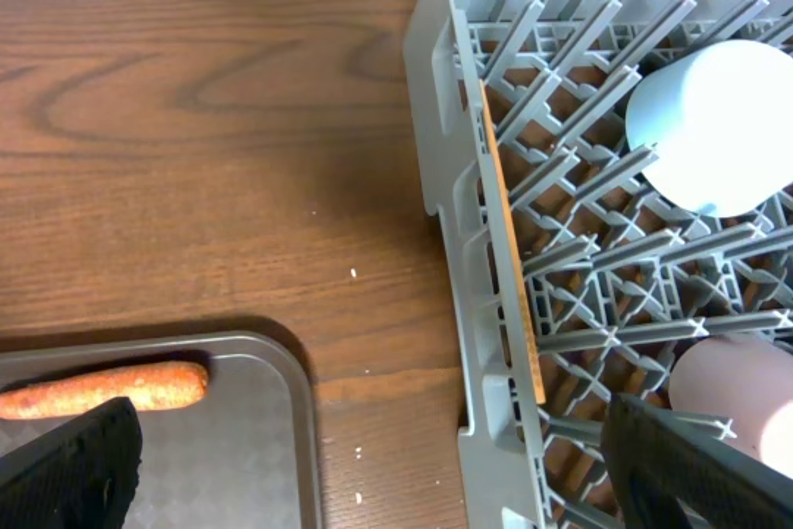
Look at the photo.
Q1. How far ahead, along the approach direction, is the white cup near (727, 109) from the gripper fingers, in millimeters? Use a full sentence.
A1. In the gripper's forward direction, the gap from the tips to the white cup near (727, 109) measures 230 mm.

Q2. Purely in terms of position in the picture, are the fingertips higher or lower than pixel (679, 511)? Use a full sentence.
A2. In the picture, the fingertips appear higher than pixel (679, 511).

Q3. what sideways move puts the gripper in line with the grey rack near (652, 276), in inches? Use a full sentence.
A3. Lining my fingers up with the grey rack near (652, 276) takes a sideways move of 8.4 in right.

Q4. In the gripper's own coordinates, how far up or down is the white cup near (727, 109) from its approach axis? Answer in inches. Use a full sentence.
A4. The up/down move of the end effector in its own frame that lines it up with the white cup near (727, 109) is 1.4 in up.

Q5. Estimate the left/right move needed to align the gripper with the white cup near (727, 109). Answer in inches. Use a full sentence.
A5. With respect to the gripper tips, the lateral displacement of the white cup near (727, 109) is 8.8 in right.

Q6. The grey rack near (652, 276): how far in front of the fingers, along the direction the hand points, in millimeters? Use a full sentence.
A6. For the fingertips to be even with the grey rack near (652, 276), the arm must advance 241 mm.

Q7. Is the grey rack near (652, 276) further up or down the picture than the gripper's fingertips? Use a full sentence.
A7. The grey rack near (652, 276) is further up in the picture.

